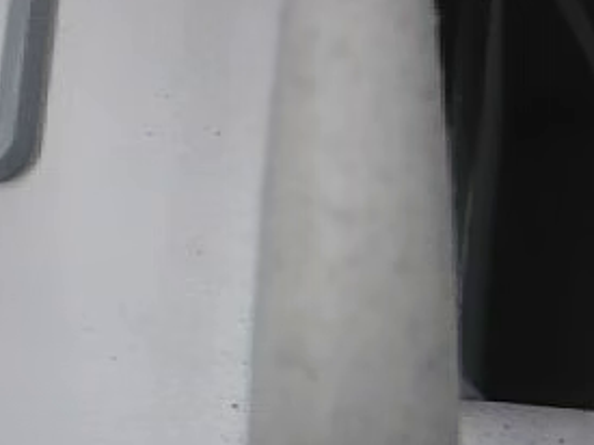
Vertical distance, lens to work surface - 283 millimeters
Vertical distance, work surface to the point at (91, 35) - 0 millimeters
